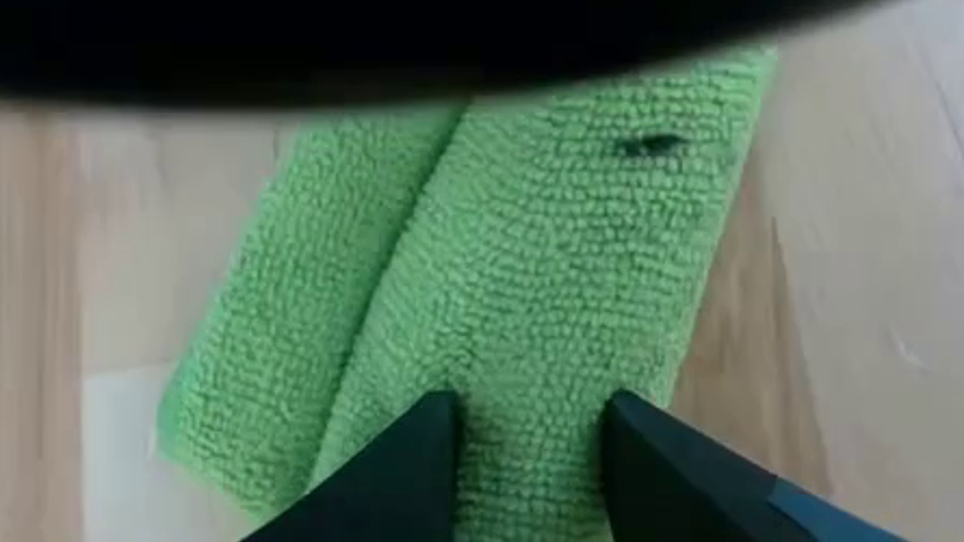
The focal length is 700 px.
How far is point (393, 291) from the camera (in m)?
0.121
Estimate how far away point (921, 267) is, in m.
0.121
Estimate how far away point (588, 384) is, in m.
0.106
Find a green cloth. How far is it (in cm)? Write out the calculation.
Pixel: (479, 243)
Edge pixels: (237, 260), (670, 383)
Apparent span = √((670 - 237)² + (383 - 260)²) = 450 px
Actual span ≈ 7.7 cm
Distance from the camera = focal length · actual span / apparent span = 700 · 7.7 / 450 = 12.0 cm
